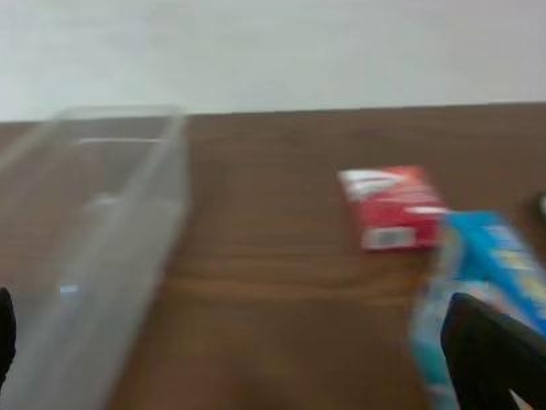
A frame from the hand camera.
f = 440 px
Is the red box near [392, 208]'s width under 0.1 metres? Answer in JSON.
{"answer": true}
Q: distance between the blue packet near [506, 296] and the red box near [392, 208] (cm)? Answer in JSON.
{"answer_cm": 16.5}
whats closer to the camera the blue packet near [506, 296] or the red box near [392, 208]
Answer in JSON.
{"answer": "blue packet"}
